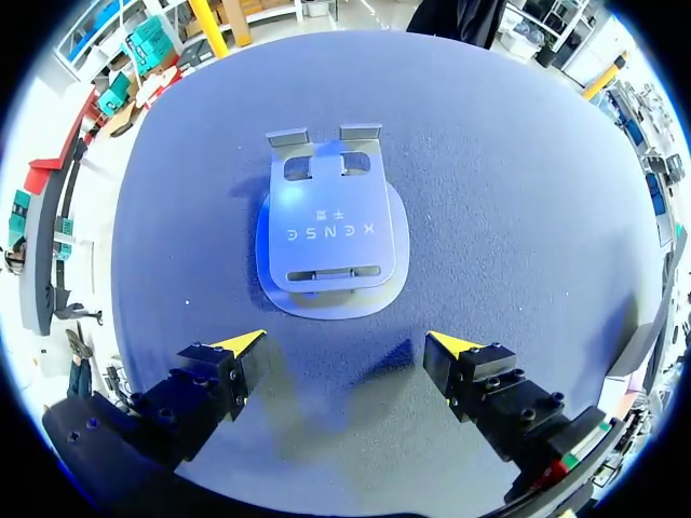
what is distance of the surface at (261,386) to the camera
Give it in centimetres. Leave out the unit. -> 10.8
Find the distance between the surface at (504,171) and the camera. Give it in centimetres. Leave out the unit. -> 13.0
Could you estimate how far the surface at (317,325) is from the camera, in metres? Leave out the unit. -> 0.114
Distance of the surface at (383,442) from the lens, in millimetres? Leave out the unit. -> 103
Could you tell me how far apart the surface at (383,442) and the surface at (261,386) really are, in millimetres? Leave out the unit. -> 82
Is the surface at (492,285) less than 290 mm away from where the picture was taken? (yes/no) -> yes
